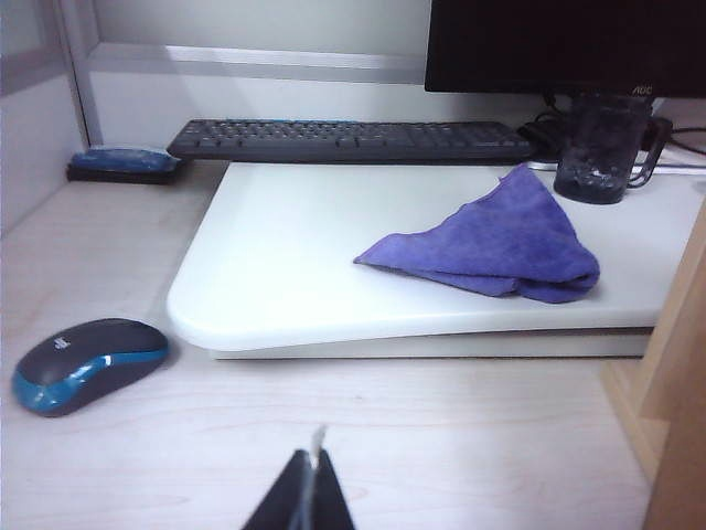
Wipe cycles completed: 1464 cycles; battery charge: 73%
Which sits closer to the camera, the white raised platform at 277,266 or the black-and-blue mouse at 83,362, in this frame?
the black-and-blue mouse

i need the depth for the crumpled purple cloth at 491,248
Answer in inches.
14.6 inches

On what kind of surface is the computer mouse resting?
The computer mouse is resting on a pale desk surface with a light wood-grain appearance.

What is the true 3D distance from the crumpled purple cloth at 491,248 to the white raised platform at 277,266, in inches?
6.5 inches

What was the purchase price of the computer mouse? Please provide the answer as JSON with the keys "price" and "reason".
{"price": null, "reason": "The price of the mouse cannot be determined from the photo."}

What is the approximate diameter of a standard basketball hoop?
A standard basketball hoop has an inner diameter of approximately 46 centimetres, or 18 inches.

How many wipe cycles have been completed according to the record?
The record states that 1464 wipe cycles have been completed.

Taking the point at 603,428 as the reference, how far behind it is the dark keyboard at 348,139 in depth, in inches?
11.5 inches

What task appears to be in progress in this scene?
The robot or hand-held gripper may be about to handle something on the desk, such as the cloth, although the exact task is not certain.

